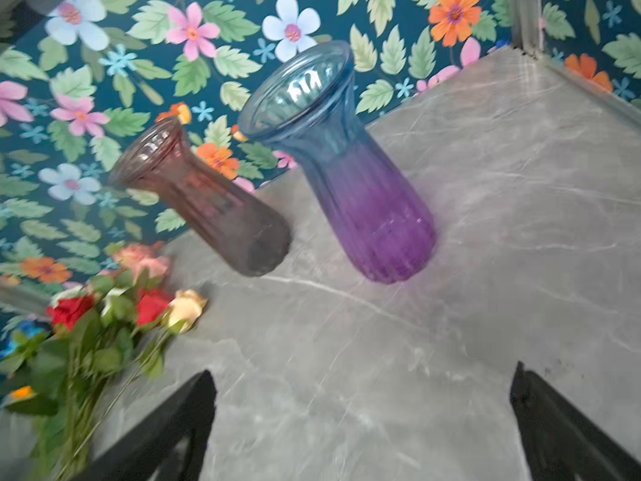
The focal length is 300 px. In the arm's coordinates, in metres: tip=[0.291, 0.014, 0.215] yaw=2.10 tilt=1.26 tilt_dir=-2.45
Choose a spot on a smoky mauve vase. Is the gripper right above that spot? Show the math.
Smoky mauve vase: at (209, 214)
Where the gripper would land: (479, 470)
Error right in the picture ≈ -0.244 m
Error up in the picture ≈ 0.235 m
Picture right, in the arm's axes = (cos(yaw), sin(yaw)) = (cos(2.10), sin(2.10)) = (-0.505, 0.863)
Picture up, in the arm's axes = (-sin(yaw), cos(yaw)) = (-0.863, -0.505)
Move = error right × picture right + error up × picture up = -0.244 × (-0.505, 0.863) + 0.235 × (-0.863, -0.505) = (-0.080, -0.329) m
Target = tip + move = (0.291, 0.014) + (-0.080, -0.329) = (0.211, -0.315) m
Distance to move = √((-0.080)² + (-0.329)²) = 0.339 m
Lined up (within 0.02 m)? 0.339 ≥ 0.02, so no
